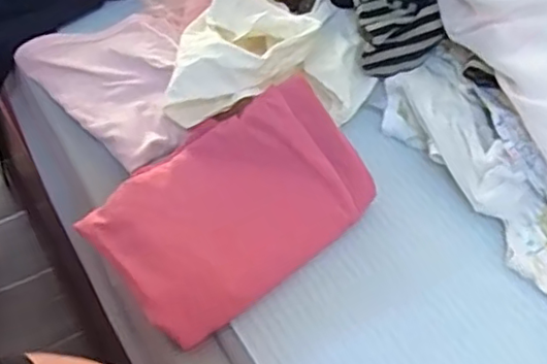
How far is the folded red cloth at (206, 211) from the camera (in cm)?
59.9
